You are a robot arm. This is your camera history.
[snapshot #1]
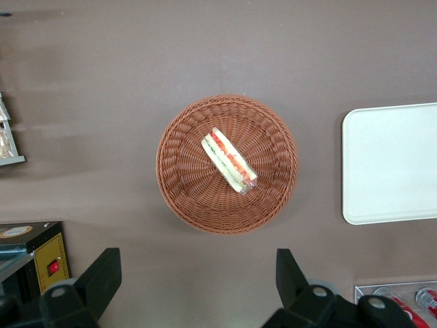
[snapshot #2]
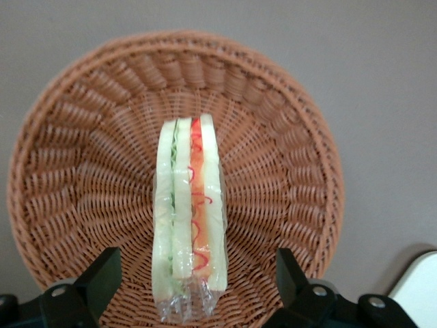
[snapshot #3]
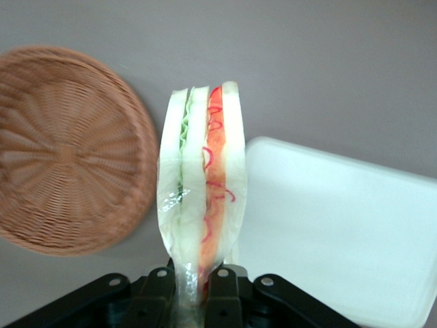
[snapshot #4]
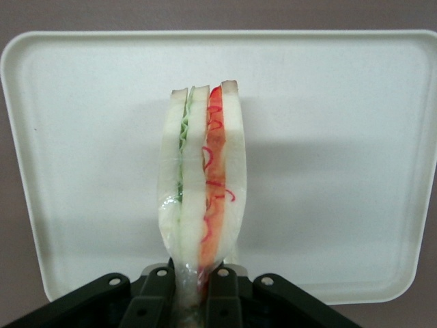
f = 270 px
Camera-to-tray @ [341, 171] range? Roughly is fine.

25cm.

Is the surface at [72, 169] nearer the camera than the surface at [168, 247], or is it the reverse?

The surface at [168, 247].

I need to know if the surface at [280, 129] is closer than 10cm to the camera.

No.

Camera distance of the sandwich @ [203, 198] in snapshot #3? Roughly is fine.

13cm.

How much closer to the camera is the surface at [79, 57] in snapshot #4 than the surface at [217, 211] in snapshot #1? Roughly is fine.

38cm.

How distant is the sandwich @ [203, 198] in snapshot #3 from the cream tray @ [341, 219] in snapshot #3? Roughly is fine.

37cm.

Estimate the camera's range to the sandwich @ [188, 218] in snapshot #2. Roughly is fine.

17cm.

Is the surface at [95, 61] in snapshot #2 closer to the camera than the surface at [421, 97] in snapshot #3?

Yes.

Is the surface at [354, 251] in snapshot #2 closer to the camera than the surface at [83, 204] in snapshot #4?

No.

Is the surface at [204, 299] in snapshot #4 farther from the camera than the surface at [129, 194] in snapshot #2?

No.

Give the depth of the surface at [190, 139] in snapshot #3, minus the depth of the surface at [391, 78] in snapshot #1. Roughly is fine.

-42cm.

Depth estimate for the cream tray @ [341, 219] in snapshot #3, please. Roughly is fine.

43cm.

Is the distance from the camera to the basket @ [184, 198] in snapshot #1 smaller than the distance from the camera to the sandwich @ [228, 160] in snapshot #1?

No.

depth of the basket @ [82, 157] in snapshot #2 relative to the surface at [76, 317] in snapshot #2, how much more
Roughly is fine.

18cm.

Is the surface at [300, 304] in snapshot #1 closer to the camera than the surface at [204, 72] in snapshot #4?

Yes.

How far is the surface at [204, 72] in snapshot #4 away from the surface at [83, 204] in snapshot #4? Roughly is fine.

17cm.

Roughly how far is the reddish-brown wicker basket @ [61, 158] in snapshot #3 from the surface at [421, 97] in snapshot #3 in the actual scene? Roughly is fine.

56cm.

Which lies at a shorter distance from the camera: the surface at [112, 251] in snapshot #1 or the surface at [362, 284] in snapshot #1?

The surface at [112, 251] in snapshot #1.

